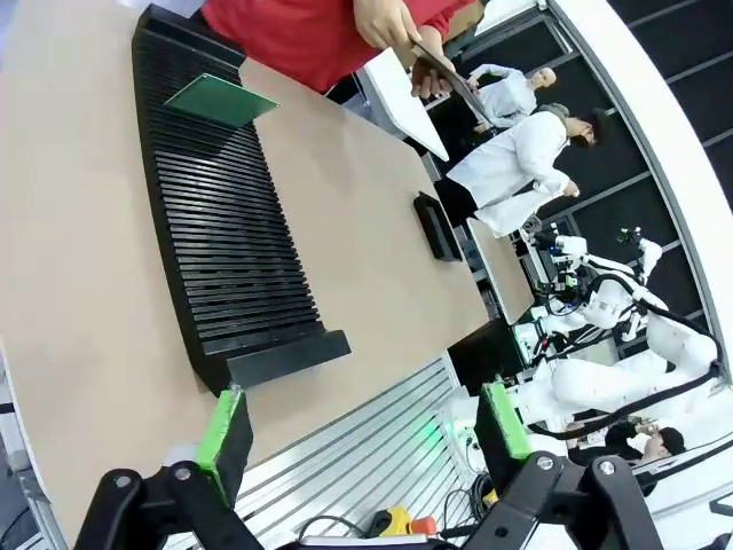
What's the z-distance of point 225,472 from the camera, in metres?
That's 0.104 m.
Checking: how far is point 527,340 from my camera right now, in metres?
Approximately 2.091 m.
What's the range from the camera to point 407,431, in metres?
Approximately 0.865 m.
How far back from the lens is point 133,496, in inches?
I'd estimate 3.2 in.
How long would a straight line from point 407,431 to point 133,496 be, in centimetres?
About 84.3 cm apart.
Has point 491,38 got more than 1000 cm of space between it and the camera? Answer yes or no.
no
